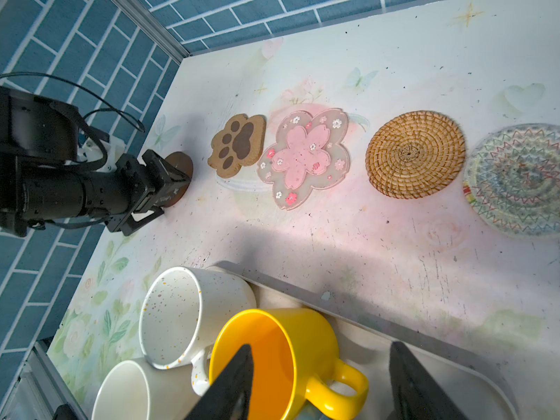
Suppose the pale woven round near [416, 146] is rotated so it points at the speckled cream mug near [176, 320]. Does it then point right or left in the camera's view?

left

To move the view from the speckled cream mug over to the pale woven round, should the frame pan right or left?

right

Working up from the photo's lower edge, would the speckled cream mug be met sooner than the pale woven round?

yes

